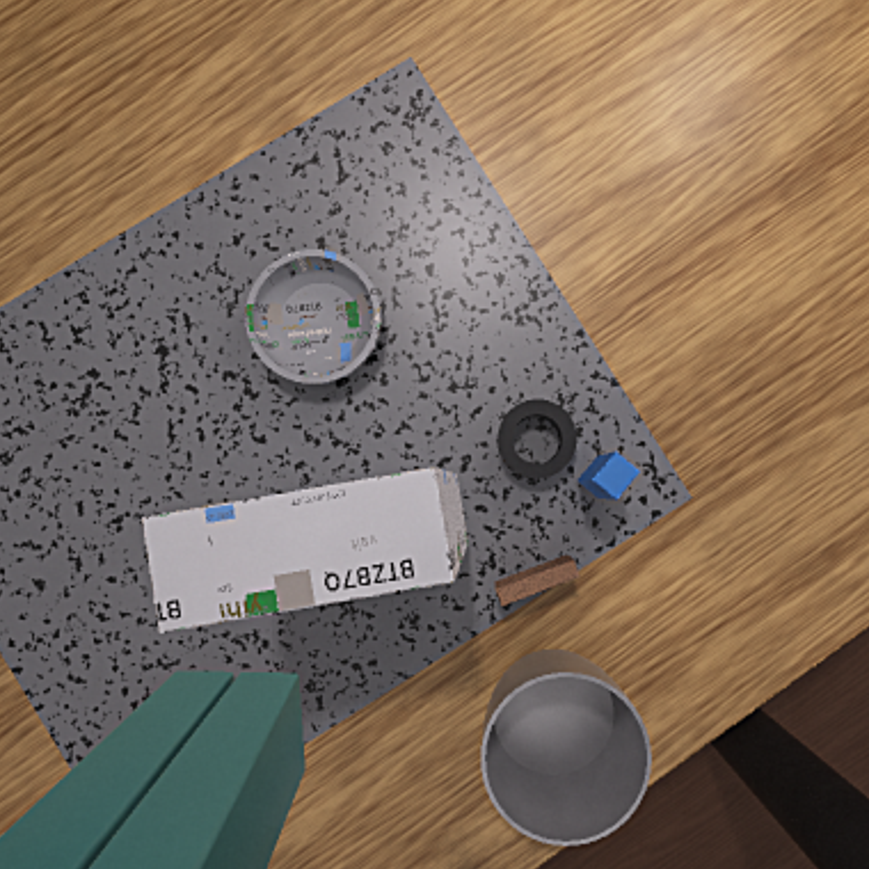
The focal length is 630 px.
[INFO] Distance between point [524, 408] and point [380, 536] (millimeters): 183
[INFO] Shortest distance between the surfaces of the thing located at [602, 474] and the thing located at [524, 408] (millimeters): 13
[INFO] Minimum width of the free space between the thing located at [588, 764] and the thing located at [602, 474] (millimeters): 99
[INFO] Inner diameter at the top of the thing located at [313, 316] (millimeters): 78
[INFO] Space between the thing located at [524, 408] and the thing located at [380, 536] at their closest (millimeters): 32
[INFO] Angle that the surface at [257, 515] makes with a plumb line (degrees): 90
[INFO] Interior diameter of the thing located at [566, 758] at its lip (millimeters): 90
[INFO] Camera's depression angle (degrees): 83
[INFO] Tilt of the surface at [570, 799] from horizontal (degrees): 85
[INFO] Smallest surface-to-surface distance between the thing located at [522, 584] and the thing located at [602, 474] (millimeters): 43
